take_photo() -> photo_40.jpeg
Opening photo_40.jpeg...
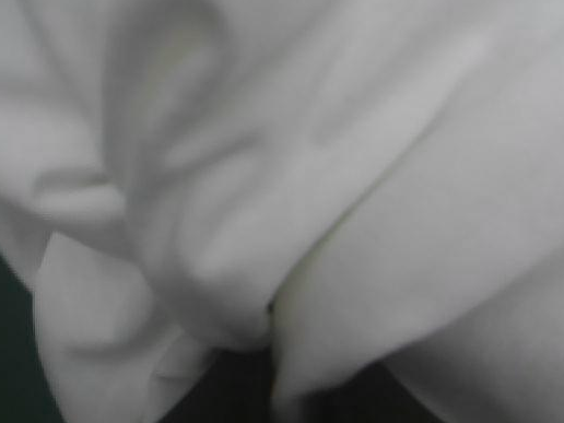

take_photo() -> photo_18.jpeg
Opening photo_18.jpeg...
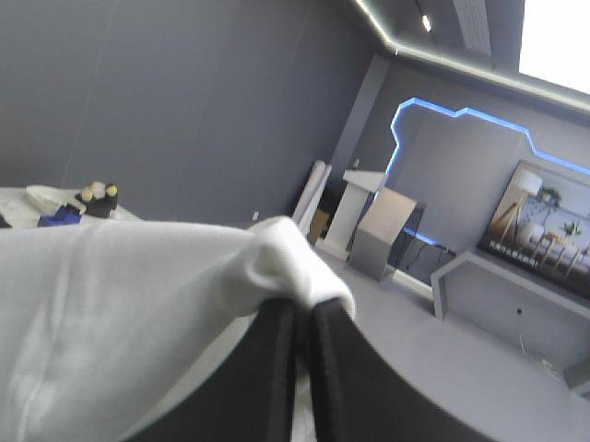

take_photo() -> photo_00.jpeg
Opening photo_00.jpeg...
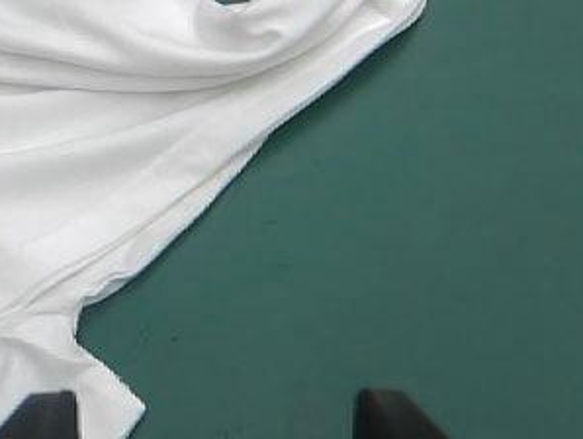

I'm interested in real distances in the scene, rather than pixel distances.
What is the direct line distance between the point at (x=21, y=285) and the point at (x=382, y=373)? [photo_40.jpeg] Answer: about 0.116 m
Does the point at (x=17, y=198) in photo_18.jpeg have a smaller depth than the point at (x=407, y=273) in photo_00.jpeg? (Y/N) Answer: N
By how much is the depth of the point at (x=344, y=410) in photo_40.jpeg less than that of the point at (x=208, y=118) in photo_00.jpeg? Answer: 0.386 m
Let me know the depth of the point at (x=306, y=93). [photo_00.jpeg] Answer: about 0.467 m
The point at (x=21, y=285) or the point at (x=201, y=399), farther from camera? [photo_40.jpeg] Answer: the point at (x=21, y=285)
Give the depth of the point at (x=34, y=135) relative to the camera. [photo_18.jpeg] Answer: about 2.079 m
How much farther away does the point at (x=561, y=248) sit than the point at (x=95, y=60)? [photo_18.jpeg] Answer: about 1.913 m
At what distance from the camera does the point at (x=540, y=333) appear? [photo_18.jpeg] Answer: about 3.818 m
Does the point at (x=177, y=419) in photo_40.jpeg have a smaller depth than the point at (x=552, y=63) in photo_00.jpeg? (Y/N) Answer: Y
